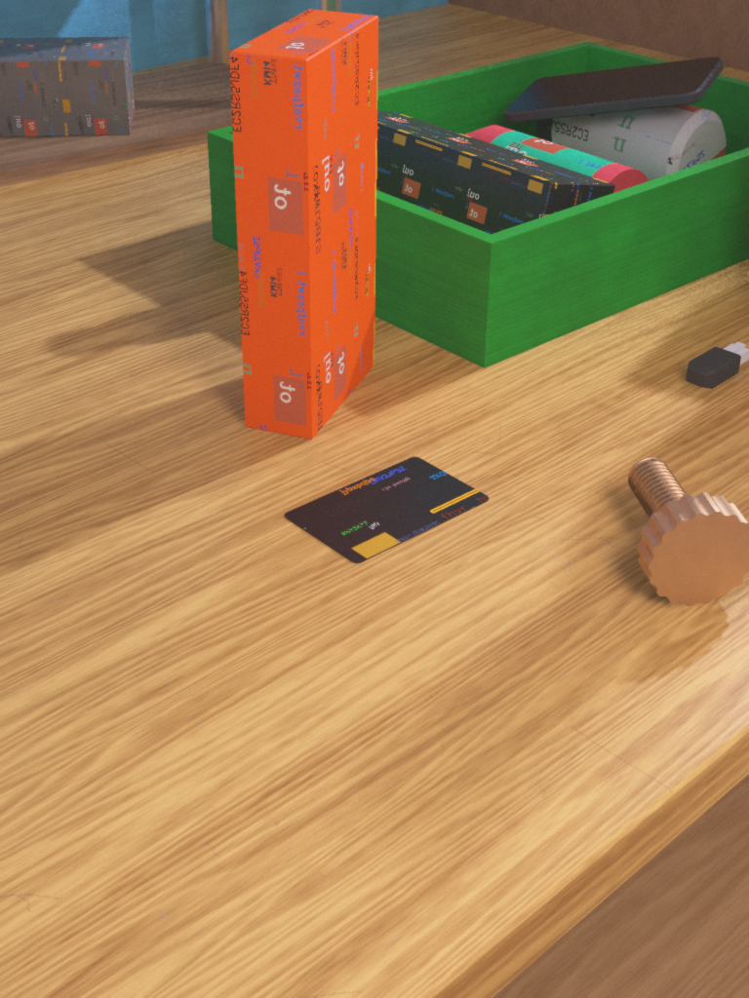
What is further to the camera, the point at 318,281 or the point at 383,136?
the point at 383,136

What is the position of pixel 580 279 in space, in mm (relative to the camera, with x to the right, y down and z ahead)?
(121, -129, 818)

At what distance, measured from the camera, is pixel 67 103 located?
1.096m

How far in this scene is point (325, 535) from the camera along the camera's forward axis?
2.099 feet

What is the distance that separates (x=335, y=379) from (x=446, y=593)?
0.173 meters

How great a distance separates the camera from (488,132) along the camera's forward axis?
0.961 metres

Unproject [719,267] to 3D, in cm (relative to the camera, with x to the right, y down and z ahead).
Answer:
(22.7, -15.2, 91.5)

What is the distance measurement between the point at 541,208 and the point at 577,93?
23.4 centimetres

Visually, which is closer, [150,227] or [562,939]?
[150,227]

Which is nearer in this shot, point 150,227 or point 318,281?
point 318,281

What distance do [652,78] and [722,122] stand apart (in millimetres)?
93

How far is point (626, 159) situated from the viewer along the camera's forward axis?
3.309 ft

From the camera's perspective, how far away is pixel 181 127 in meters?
1.134

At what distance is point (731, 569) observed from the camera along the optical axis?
59.0 cm

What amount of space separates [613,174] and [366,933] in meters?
0.584

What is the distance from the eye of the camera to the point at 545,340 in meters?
0.819

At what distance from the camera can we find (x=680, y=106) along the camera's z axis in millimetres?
994
